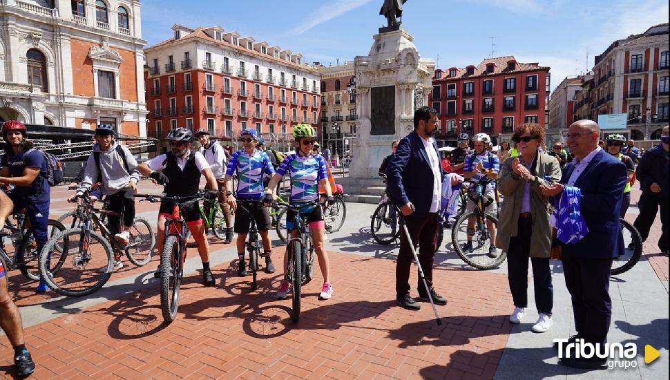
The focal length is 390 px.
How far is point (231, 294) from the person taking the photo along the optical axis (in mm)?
4898

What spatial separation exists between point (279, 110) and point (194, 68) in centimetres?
1450

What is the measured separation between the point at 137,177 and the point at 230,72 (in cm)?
4730

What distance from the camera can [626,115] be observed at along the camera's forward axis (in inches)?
1928

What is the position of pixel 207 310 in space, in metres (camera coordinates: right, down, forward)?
(-1.45, 1.37, 4.42)

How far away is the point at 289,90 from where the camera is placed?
58.8 metres

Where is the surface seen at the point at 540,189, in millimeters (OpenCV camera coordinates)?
(1904, -3, 3609)

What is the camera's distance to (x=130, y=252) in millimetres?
6621

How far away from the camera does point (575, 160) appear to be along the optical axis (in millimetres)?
3330

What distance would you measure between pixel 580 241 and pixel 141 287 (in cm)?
506

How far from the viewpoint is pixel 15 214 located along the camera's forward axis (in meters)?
5.55

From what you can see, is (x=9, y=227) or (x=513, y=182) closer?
(x=513, y=182)

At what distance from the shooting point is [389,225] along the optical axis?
7.78 metres

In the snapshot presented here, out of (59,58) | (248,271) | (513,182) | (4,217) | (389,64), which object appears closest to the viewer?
(4,217)

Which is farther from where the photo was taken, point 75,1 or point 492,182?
point 75,1

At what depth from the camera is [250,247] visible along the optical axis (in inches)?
202

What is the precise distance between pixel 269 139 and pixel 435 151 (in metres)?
38.1

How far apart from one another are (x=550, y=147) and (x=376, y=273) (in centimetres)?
5043

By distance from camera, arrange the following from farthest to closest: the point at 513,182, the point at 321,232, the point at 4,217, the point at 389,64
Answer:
the point at 389,64, the point at 321,232, the point at 513,182, the point at 4,217

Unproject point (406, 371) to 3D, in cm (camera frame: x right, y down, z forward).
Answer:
(58, 147, 316)

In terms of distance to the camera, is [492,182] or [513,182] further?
[492,182]

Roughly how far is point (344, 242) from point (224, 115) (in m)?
45.0

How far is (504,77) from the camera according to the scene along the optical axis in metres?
54.9
